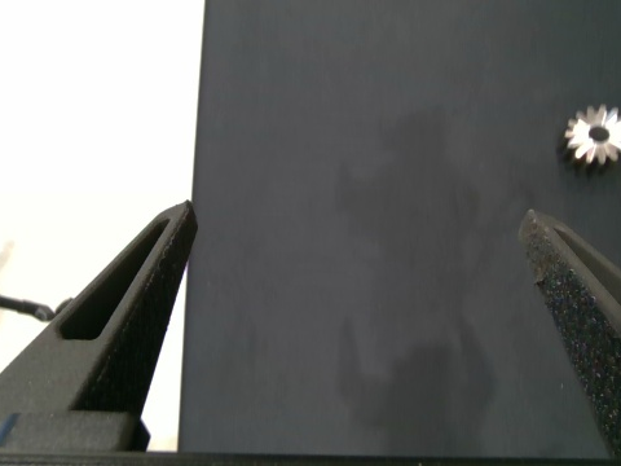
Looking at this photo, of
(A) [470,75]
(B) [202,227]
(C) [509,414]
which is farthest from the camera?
(B) [202,227]

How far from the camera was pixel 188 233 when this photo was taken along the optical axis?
0.382 ft

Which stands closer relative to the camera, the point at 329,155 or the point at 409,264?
the point at 409,264

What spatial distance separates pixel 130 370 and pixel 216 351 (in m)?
0.365

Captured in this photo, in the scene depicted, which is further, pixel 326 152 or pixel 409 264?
pixel 326 152

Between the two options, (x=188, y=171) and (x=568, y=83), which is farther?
(x=188, y=171)

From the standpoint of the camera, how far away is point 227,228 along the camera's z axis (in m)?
0.455

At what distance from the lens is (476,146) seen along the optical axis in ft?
1.306

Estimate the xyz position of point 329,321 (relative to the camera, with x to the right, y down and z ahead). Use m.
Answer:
(0.018, 0.085, 0.404)

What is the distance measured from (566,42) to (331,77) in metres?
0.233

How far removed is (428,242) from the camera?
0.393 m

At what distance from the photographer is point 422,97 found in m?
0.424

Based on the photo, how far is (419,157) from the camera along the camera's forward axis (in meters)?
0.412

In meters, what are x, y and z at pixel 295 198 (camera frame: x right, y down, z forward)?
(-0.015, -0.036, 0.440)

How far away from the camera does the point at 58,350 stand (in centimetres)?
7.5

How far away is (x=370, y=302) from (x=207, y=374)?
0.181 m

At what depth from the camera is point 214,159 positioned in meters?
0.477

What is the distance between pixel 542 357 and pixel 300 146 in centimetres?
30.4

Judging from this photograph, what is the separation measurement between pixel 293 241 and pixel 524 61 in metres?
0.290

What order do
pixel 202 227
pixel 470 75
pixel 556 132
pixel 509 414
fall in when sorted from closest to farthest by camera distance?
pixel 509 414 → pixel 556 132 → pixel 470 75 → pixel 202 227

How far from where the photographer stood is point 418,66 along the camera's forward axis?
0.432m

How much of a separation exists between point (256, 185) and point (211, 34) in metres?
0.213

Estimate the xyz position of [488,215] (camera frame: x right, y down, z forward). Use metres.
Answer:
(0.165, -0.016, 0.382)
